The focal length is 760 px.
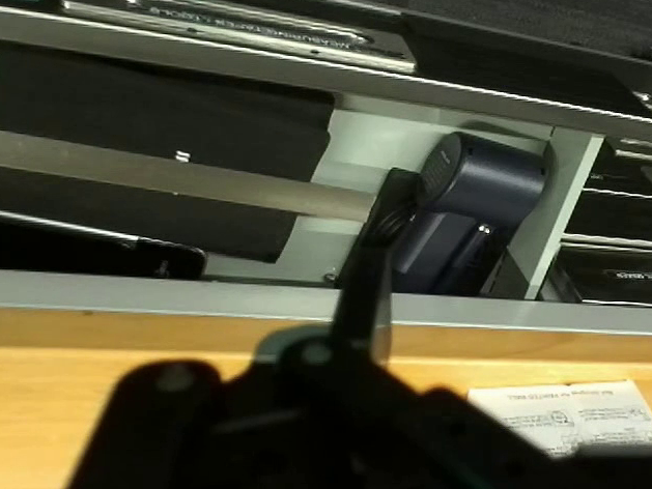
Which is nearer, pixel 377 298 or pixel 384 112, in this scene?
pixel 377 298

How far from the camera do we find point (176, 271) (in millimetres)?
616

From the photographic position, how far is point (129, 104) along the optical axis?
0.534 metres

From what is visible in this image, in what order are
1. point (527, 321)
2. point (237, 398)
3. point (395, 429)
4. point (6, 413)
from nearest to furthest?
point (395, 429) < point (237, 398) < point (6, 413) < point (527, 321)

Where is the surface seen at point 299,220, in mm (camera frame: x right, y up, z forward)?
(-21, 20, 650)

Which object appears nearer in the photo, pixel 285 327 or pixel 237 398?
pixel 237 398

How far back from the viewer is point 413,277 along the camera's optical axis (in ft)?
2.103

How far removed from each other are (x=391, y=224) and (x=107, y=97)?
0.777ft

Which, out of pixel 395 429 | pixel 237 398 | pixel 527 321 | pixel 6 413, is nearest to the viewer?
pixel 395 429

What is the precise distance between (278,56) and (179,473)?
1.503 feet

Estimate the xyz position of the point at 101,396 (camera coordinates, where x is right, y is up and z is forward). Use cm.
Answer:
(-14.1, -9.8, 52.4)

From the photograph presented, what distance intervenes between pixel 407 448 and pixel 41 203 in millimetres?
530

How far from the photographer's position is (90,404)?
526mm

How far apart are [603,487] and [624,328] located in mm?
643

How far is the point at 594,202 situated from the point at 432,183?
331 mm

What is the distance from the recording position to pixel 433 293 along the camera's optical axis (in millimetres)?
661

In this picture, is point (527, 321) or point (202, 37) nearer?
point (202, 37)

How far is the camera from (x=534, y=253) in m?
0.691

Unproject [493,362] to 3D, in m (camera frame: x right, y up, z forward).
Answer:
(0.134, -0.094, 0.595)

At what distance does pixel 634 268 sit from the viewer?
75.7 centimetres

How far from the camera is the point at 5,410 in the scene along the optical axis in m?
0.516

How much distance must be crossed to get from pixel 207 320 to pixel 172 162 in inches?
4.49

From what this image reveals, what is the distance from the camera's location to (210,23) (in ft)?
1.761
